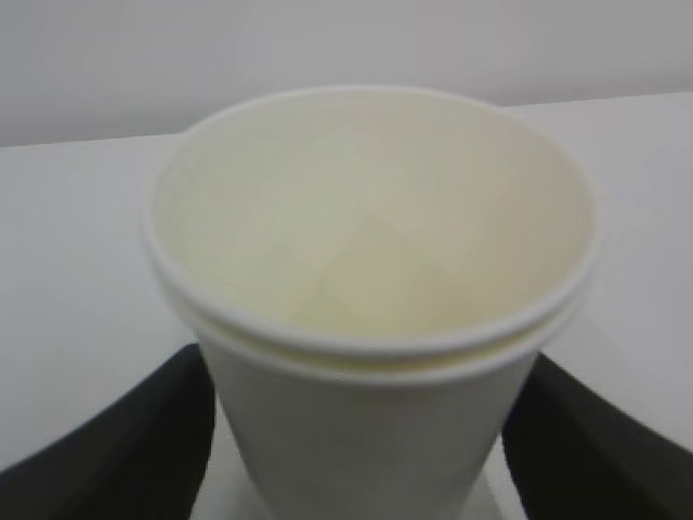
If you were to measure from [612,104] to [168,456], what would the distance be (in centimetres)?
31.3

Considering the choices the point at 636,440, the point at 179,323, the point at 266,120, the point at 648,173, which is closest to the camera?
the point at 636,440

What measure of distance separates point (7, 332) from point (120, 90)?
16.9cm

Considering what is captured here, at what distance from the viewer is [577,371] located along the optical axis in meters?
0.156

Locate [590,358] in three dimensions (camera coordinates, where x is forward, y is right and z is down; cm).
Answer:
(16.0, 7.3, 3.4)

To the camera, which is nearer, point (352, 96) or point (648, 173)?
point (352, 96)

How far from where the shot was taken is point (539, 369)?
9.6 centimetres

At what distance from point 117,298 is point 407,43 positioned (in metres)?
0.217

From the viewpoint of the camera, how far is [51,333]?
16.7 cm

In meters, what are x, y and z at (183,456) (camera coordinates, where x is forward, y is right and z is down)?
(0.093, -0.028, 0.037)

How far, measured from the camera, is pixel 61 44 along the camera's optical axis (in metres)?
0.273

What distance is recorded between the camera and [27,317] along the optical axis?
172mm

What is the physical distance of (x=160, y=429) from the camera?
3.31 inches

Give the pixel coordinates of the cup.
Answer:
(368, 282)

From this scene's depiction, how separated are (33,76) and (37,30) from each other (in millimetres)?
25

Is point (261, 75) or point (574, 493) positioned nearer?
point (574, 493)

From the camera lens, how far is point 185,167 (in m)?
0.087

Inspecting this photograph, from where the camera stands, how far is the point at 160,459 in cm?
8.4
